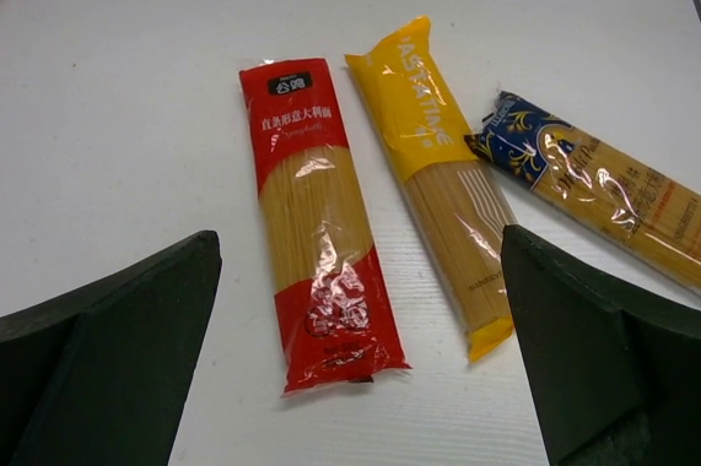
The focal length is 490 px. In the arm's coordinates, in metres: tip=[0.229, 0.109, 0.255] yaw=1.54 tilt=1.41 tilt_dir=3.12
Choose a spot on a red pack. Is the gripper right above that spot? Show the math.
Red pack: pixel (338, 328)
Going straight down, the gripper lands at: (380, 362)
Gap right in the image: about -0.030 m
Gap up in the image: about 0.021 m
Image right, in the arm's axes = (cos(yaw), sin(yaw)) = (cos(1.54), sin(1.54)) = (0.031, 1.000)
Image up, in the arm's axes = (-sin(yaw), cos(yaw)) = (-1.000, 0.031)
Move = gap right * image right + gap up * image up = -0.030 * (0.031, 1.000) + 0.021 * (-1.000, 0.031) = (-0.022, -0.029) m
Target = tip + move = (0.229, 0.109) + (-0.022, -0.029) = (0.207, 0.080) m
Length of the move = sqrt((-0.022)^2 + (-0.029)^2) = 0.036 m
Lined up (within 0.02 m)? 0.036 >= 0.02, so no
